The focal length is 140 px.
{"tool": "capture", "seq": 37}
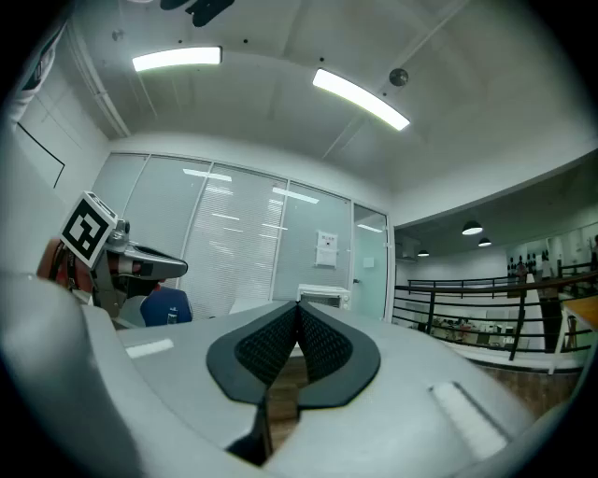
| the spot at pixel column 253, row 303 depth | 127 cm |
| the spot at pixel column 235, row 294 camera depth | 143 cm |
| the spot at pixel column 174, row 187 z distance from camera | 140 cm |
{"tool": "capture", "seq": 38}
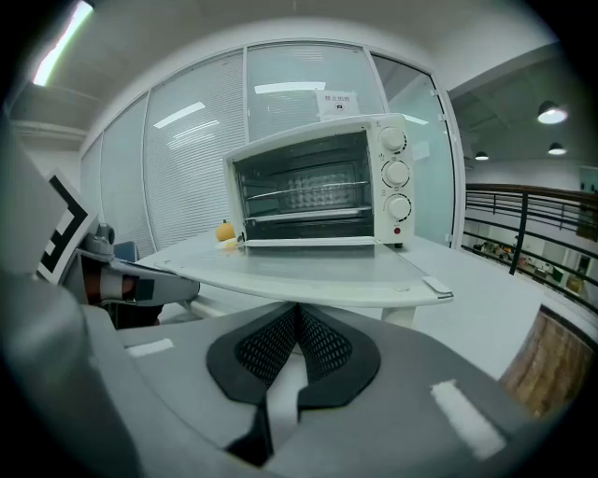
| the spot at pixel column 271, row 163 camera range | 37 cm |
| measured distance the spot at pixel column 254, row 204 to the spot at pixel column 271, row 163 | 13 cm |
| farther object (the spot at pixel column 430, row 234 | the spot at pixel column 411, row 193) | The spot at pixel column 430, row 234 |
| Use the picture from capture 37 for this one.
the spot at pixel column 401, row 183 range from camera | 239 cm |
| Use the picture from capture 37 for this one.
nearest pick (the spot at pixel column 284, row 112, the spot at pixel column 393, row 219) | The spot at pixel column 284, row 112 |
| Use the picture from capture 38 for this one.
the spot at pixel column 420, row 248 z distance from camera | 25 cm |
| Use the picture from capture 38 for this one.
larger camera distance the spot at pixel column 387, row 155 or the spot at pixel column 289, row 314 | The spot at pixel column 387, row 155 |
